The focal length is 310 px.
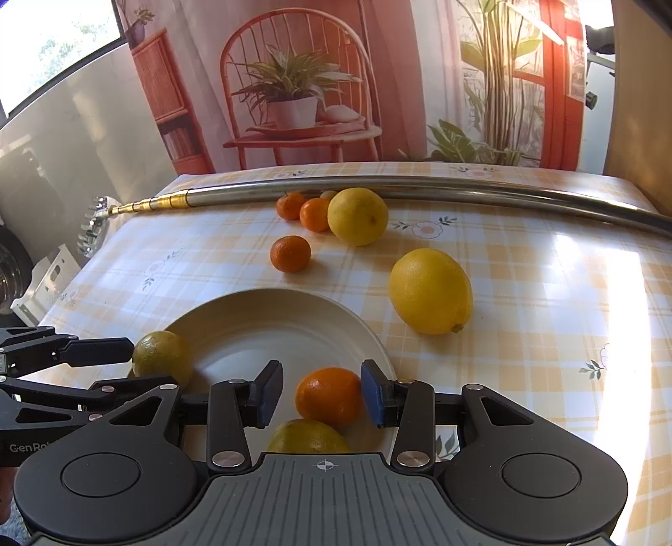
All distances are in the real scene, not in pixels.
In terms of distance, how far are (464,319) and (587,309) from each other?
12.7 centimetres

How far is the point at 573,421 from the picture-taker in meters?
0.14

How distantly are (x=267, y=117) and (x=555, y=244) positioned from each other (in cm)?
74.3

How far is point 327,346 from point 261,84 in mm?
740

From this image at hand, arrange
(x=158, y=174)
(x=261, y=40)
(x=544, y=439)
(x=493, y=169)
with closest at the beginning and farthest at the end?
(x=544, y=439) → (x=493, y=169) → (x=261, y=40) → (x=158, y=174)

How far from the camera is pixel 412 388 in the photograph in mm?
92

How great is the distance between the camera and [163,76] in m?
0.68

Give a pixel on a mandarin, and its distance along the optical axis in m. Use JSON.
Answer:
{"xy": [330, 395], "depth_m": 0.137}

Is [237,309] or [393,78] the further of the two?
[393,78]

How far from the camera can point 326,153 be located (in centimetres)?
75.9

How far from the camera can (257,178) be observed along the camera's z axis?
0.48m

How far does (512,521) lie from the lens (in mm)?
35

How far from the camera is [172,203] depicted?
1.470 feet

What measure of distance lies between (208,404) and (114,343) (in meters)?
0.15

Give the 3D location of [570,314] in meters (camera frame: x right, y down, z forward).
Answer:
(0.194, 0.017, 0.190)

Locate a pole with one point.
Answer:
(378, 187)

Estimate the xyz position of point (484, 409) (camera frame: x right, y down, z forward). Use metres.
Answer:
(0.044, 0.032, 0.073)

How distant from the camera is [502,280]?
23.1cm

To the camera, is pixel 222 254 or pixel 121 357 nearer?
pixel 121 357
